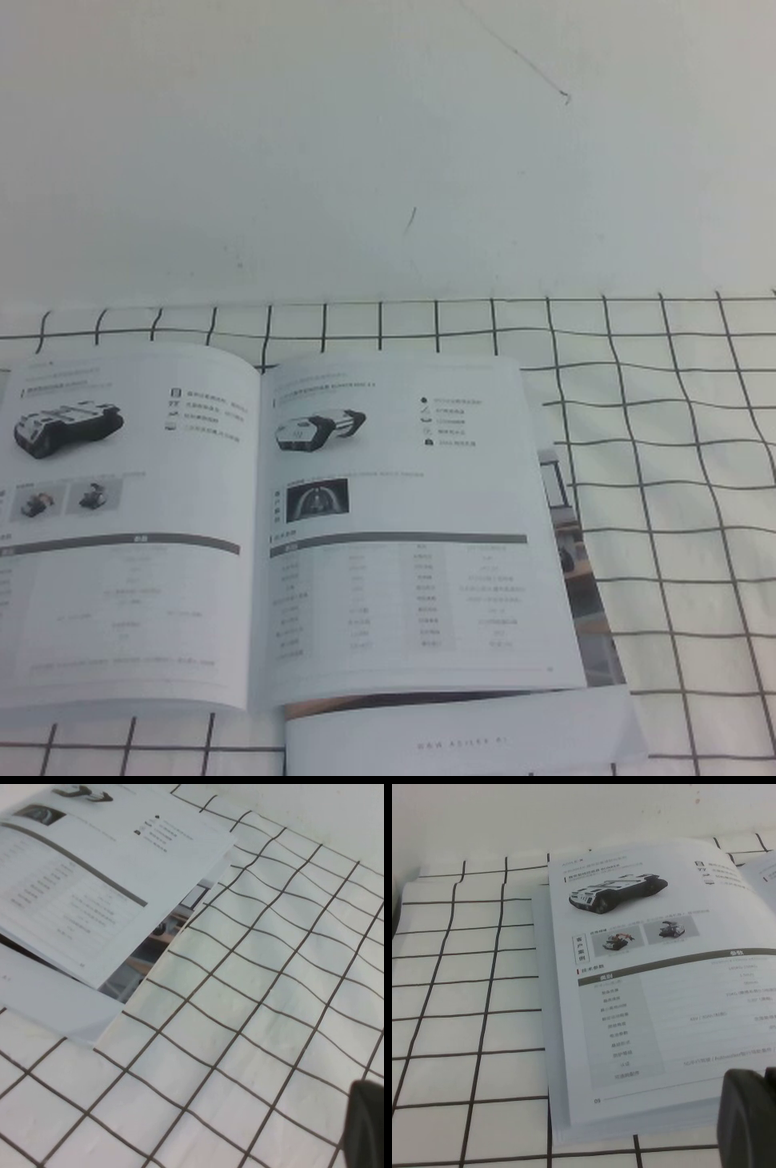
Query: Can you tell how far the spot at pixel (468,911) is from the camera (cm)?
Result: 50.3
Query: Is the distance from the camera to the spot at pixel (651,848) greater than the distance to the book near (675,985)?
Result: Yes.
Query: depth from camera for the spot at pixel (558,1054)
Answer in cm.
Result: 34.5
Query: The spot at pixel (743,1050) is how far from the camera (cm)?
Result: 31.3
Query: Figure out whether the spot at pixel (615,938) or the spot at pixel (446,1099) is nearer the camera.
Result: spot at pixel (446,1099)
